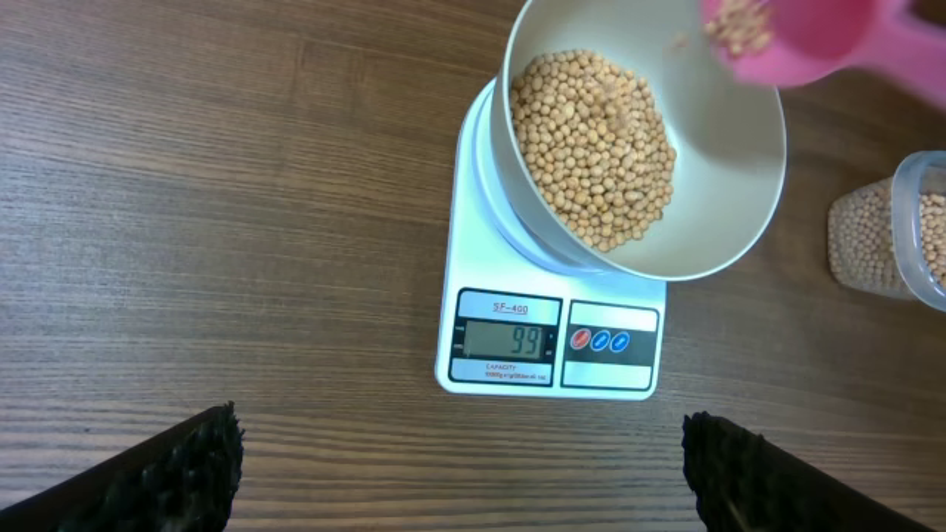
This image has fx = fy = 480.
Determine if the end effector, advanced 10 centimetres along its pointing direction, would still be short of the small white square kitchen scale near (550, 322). yes
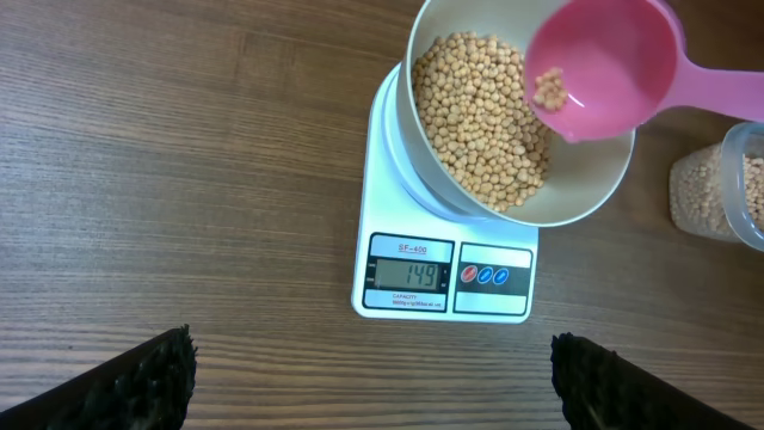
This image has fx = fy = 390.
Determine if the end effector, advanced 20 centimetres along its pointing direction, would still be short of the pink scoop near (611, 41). no
